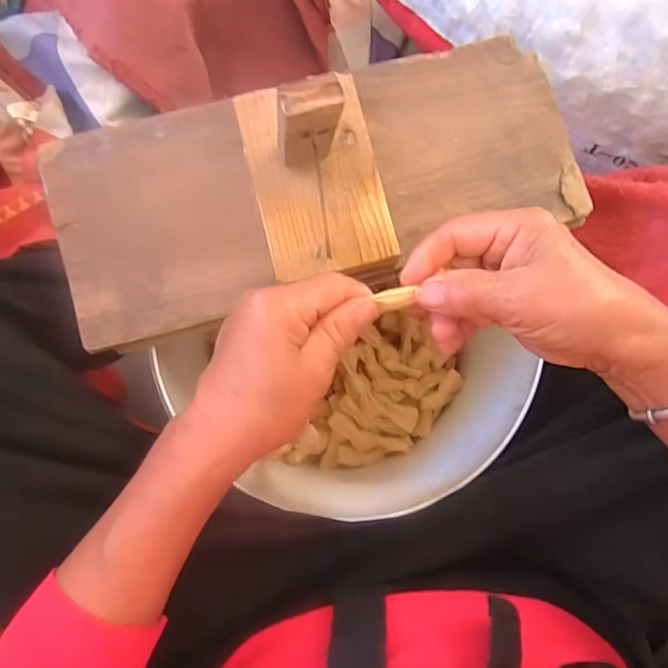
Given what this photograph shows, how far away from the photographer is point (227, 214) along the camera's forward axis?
39.4 centimetres

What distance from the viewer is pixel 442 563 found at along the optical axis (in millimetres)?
368

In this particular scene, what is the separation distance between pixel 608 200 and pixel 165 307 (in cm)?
38.8

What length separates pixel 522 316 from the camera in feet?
0.892

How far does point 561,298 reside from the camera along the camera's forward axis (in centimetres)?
26.1

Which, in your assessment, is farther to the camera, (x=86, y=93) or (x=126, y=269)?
(x=86, y=93)

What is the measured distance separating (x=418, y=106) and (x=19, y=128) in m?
0.430

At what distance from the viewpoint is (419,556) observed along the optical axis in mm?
367

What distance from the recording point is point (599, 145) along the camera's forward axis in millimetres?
585

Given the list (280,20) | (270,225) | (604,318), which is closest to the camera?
(604,318)

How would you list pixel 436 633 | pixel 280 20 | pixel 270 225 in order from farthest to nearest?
pixel 280 20 → pixel 270 225 → pixel 436 633

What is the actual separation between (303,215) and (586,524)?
0.293 m

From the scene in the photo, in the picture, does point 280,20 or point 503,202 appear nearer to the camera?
point 503,202

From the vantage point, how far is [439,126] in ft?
1.353

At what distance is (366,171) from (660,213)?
0.250 metres

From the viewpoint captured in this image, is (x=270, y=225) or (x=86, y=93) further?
(x=86, y=93)

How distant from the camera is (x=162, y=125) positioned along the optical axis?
1.300 ft

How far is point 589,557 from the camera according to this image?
0.382 meters

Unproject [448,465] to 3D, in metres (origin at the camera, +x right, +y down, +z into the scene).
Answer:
(0.097, 0.110, 0.461)

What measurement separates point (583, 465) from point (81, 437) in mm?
323

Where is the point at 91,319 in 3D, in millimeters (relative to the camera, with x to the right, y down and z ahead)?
(-169, -11, 378)

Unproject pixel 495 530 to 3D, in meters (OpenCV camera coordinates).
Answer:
(0.110, 0.132, 0.371)

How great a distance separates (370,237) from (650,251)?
240mm
